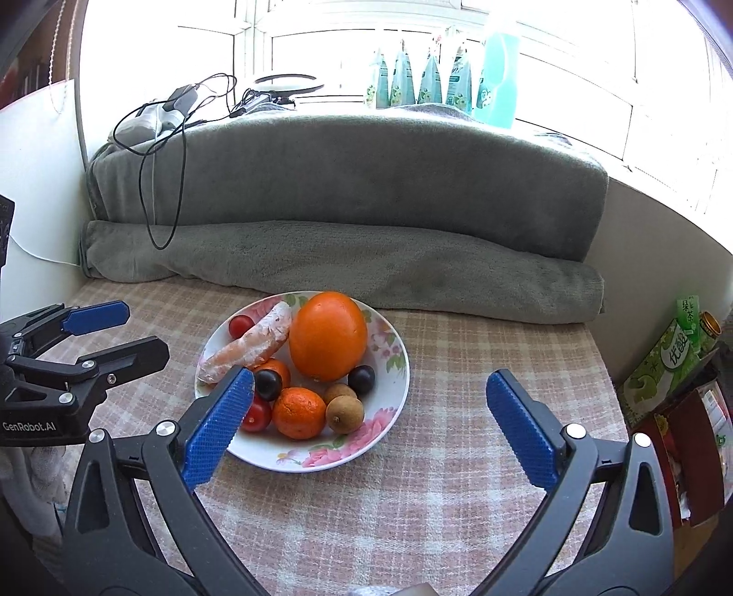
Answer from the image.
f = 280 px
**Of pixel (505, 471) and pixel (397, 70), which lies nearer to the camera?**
The nearer one is pixel (505, 471).

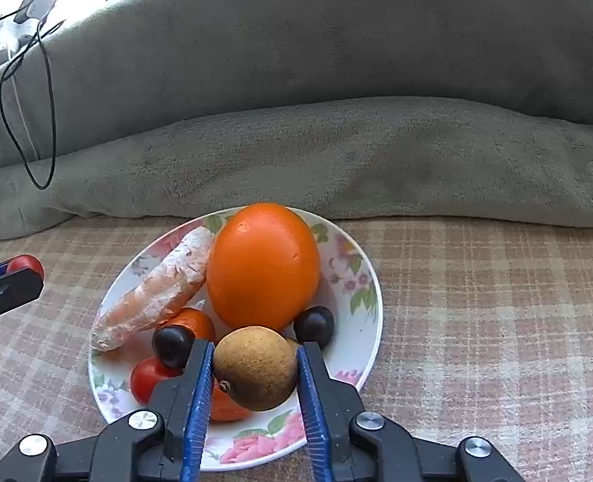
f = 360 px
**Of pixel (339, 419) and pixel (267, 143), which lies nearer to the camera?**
The nearer one is pixel (339, 419).

